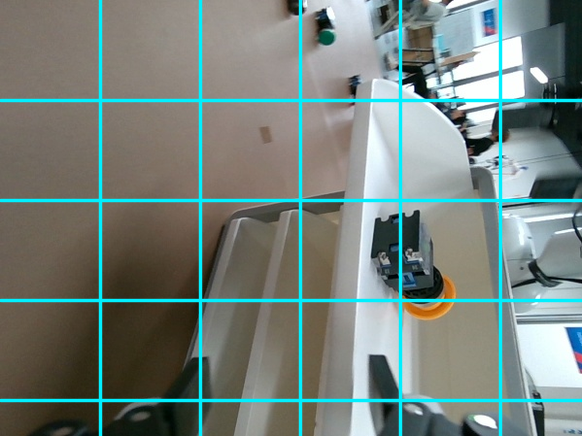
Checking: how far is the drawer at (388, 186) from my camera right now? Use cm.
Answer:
Estimated at 29.0 centimetres.
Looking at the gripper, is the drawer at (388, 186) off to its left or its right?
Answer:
Right, that's it.
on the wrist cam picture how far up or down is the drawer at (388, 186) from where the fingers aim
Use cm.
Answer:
Shift 8.4 centimetres up to line up.
